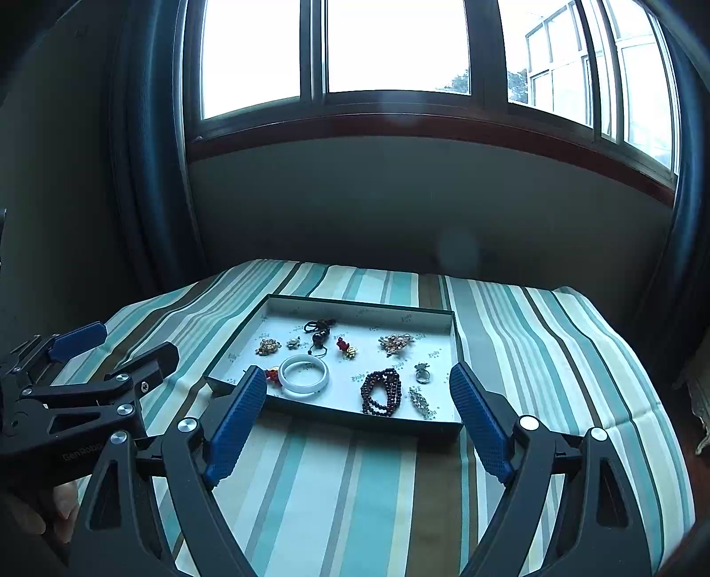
Depth of pixel (569,222) from the viewer, in cm? Tell me briefly.
Roughly 67 centimetres from the viewpoint.
Give me the depth of pixel (442,352). Give it in cm. Tell me briefly.
39 centimetres or so.
Pick the farther one: pixel (329,217) or pixel (438,298). Tell me briefly.
It would be pixel (329,217).
Camera distance of pixel (198,331), in cm? Tell me briefly.
Pixel (198,331) sits about 44 centimetres away.
Not the pixel distance, the real one: how far is pixel (442,352) from pixel (198,331), in cm? Tell me briefly.
About 43 centimetres apart.
